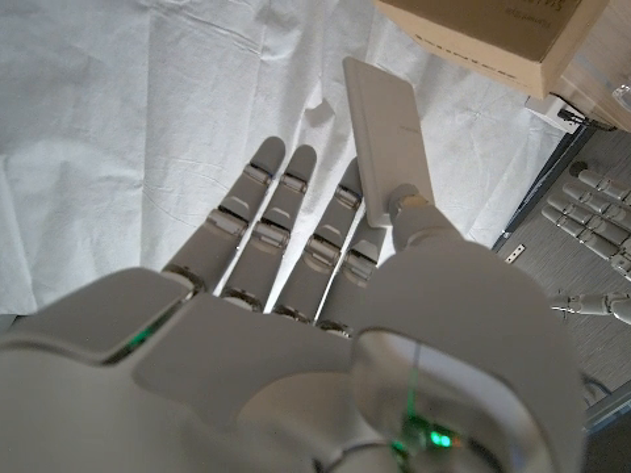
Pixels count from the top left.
Of the spot at (341, 87) and the spot at (550, 63), the one sitting further away is the spot at (341, 87).
Of the spot at (629, 217) and the spot at (145, 183), the one sitting further away is the spot at (145, 183).
Of the spot at (124, 195) and the spot at (522, 33), the one sitting further away is the spot at (124, 195).
The distance from the camera to the spot at (610, 145) is 155.1 centimeters.
The segment joining the spot at (145, 183) and the spot at (522, 33) has a length of 66.0 centimeters.
The spot at (550, 63) lies at a distance from the spot at (124, 195) of about 71.0 centimeters.
